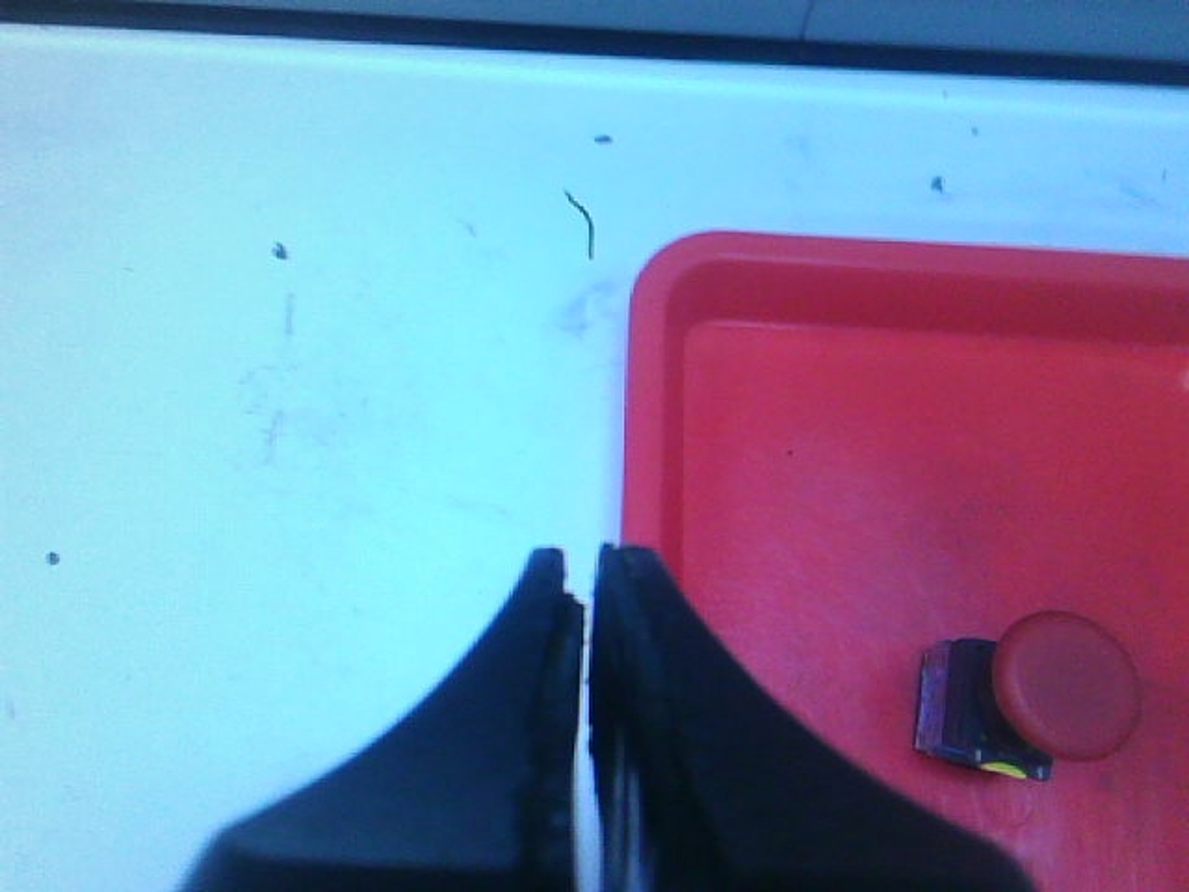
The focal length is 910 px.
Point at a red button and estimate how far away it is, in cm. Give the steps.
Pixel: (1063, 677)
Endpoints: (993, 685), (1137, 685)
Size in pixels = 1137 − 993 = 144 px
Real size ≈ 3.7 cm
Distance = focal length × real size / size in pixels = 910 × 3.7 / 144 = 23.4 cm
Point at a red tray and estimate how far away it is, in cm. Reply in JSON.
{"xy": [901, 446], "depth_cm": 35.1}
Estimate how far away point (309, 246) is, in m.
0.38
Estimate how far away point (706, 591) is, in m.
0.33
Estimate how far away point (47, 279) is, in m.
0.37
